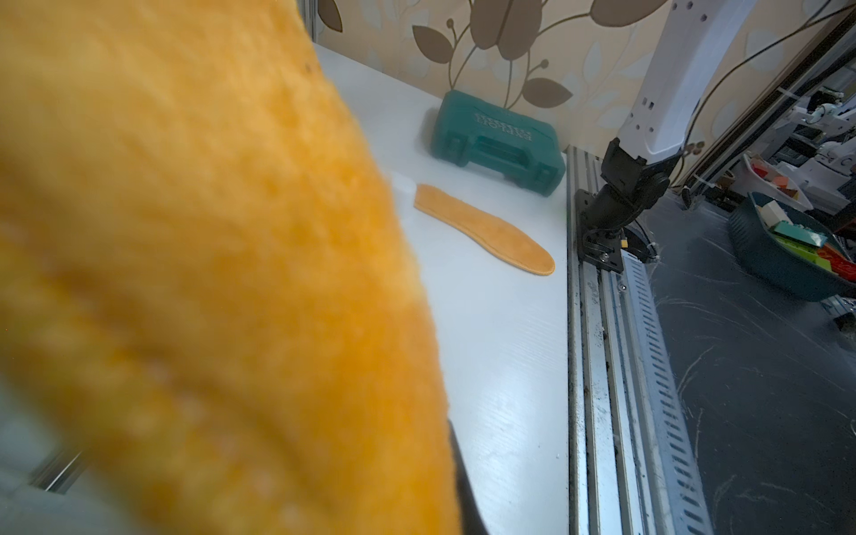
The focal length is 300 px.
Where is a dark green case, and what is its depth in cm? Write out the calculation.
Position in the image: (483, 134)
Endpoints: (437, 120), (564, 167)
Span in the image = sqrt((564 - 437)**2 + (167 - 120)**2) = 135 px
True span ~ 23.6 cm
Depth = focal length * true span / span in the image = 300 * 23.6 / 135 = 52.4 cm
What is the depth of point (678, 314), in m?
0.432
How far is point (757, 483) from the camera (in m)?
0.299
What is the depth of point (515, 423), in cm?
27.9
